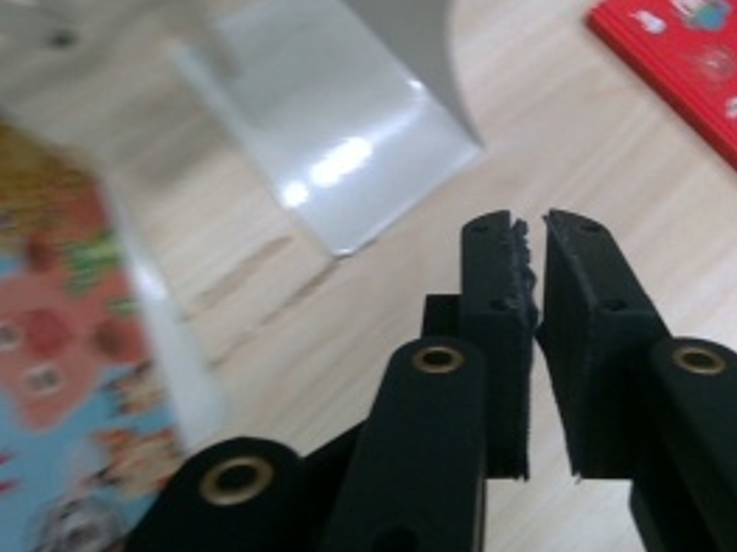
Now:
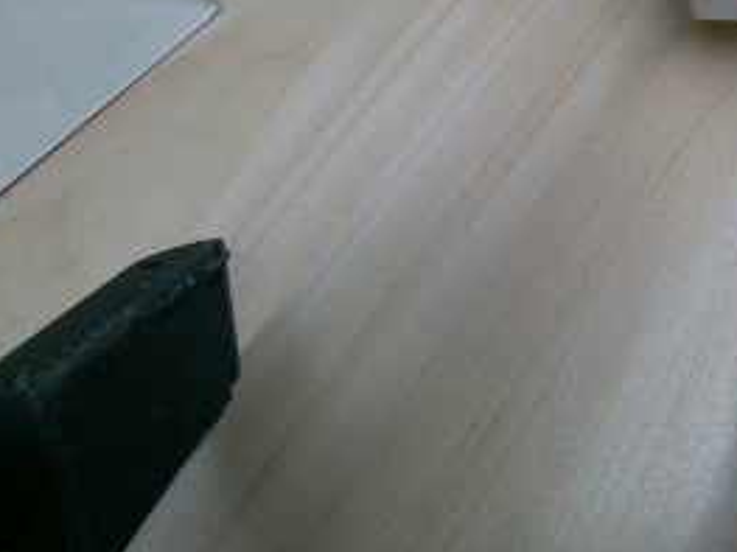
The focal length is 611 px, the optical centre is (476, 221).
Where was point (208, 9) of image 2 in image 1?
[479, 149]
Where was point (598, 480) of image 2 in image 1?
hidden
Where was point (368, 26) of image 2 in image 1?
[549, 175]
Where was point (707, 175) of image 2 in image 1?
[677, 286]
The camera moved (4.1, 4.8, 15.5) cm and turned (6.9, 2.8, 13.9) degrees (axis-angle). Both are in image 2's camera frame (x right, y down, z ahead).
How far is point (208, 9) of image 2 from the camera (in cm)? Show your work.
Match in image 1: (479, 149)
Lens distortion: small
Without the rotation = (479, 149) rotated by (-6.9, -2.8, -13.9) degrees = (441, 227)
Shift in x = 441 - 208 = 233 px
Pixels from centre = 441 - 476 = -35 px
Depth = (focal length * move right - pixels from centre * move ahead) / shift = (611 * 4.1 - (-35) * 15.5) / 233 = (2505.1 - (-542.5)) / 233 = 3047.6 / 233 = 13.1 cm
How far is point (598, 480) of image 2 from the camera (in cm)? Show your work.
Match in image 1: hidden, so can't triangulate
Depth by eye: about 8.9 cm
